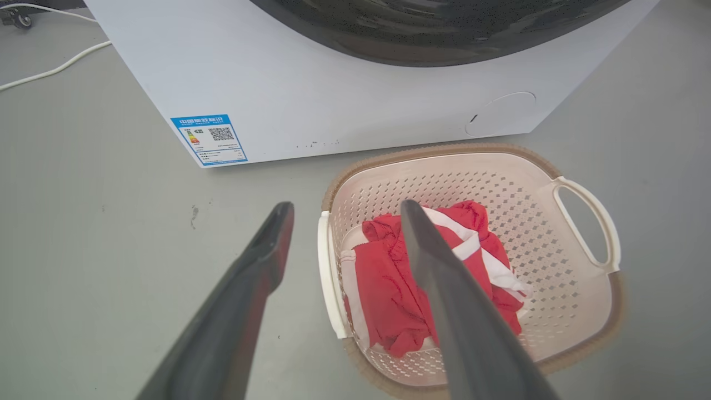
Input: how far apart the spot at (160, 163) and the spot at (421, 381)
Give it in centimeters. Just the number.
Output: 52.9
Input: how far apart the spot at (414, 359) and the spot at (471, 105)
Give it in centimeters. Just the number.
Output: 37.2
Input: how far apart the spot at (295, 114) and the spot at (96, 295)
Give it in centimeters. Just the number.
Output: 38.7
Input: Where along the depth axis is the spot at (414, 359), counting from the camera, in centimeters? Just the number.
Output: 31.9
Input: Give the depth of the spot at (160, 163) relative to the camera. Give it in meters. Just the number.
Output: 0.488
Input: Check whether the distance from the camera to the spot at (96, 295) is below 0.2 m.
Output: No.
